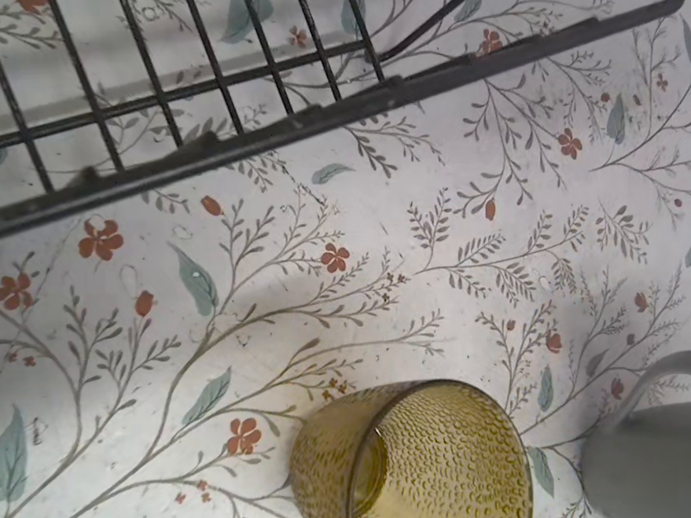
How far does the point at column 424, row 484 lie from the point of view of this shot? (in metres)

About 0.225 m from the camera.

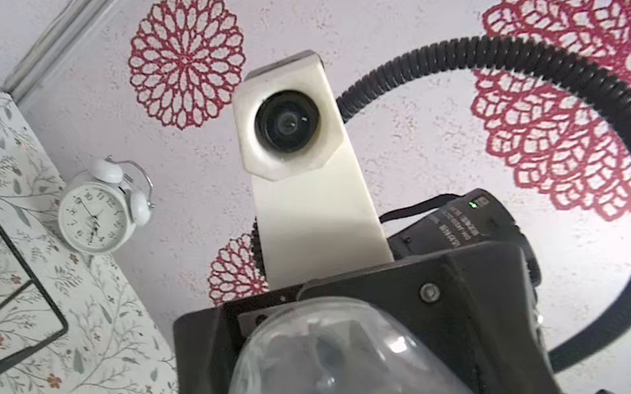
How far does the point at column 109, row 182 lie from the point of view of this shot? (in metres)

About 0.569 m from the camera.

